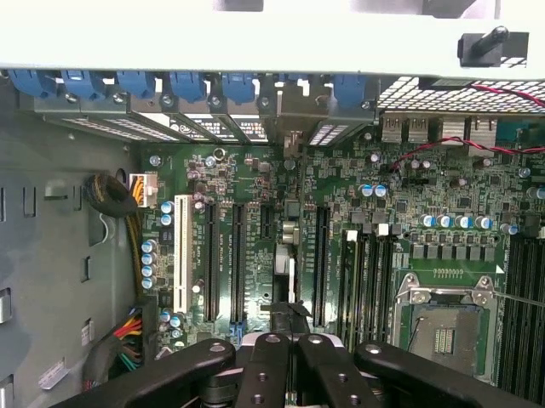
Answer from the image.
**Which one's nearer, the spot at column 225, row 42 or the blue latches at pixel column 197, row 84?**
the spot at column 225, row 42

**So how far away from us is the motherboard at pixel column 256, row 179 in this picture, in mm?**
248 mm

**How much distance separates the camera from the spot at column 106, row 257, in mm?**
218 mm

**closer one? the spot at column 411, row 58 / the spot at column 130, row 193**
the spot at column 411, row 58

